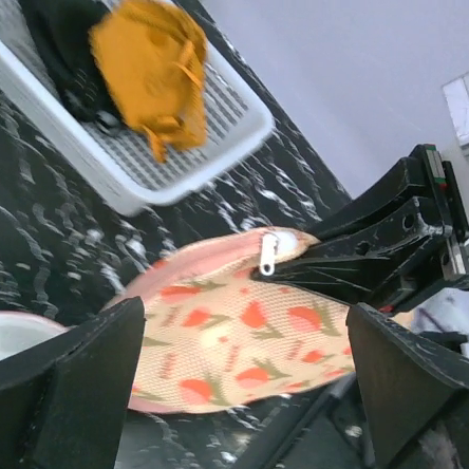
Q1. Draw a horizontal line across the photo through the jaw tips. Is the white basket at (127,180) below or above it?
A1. above

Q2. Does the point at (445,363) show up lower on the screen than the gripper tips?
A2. yes

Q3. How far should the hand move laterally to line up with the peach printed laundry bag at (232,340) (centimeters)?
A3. 1.2 centimeters to the left

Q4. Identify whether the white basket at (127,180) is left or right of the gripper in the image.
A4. left

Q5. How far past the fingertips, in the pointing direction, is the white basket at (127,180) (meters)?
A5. 0.226 meters

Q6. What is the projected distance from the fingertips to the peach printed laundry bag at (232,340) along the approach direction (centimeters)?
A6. 6.5 centimeters

